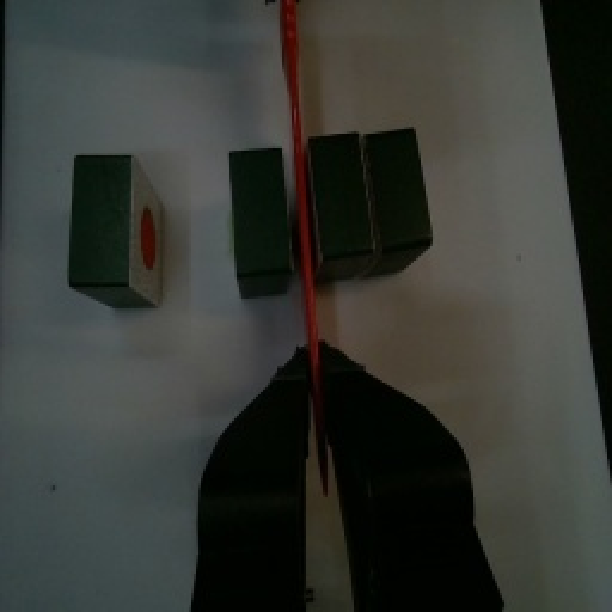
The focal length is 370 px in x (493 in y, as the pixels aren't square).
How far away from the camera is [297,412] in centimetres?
9.3

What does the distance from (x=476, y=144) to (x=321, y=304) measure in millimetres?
88

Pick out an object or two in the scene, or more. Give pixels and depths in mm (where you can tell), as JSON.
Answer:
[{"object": "board", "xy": [144, 407], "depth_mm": 136}, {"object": "red knife", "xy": [300, 168]}, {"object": "sushi", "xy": [362, 197], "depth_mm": 120}]

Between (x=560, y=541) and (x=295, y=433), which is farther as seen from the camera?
(x=560, y=541)

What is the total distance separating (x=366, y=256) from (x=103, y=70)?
0.416 feet

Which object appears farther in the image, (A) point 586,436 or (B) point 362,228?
(A) point 586,436

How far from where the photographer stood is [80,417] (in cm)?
13.5

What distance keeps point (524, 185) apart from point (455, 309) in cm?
5.4

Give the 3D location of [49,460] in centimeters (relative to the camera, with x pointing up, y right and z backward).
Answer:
(-4.2, -9.4, -13.2)

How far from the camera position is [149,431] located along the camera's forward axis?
0.444 feet

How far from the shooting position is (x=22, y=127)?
0.487ft

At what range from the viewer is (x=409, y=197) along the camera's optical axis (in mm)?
120

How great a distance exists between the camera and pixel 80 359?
0.137 m

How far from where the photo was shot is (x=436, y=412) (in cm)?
14.4

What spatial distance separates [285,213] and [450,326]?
3.03 inches

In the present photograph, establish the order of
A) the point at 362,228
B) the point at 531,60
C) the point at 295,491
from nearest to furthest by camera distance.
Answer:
the point at 295,491 < the point at 362,228 < the point at 531,60

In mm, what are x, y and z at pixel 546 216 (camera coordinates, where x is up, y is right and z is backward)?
(29, 103, -158)

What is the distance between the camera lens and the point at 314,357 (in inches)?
4.80
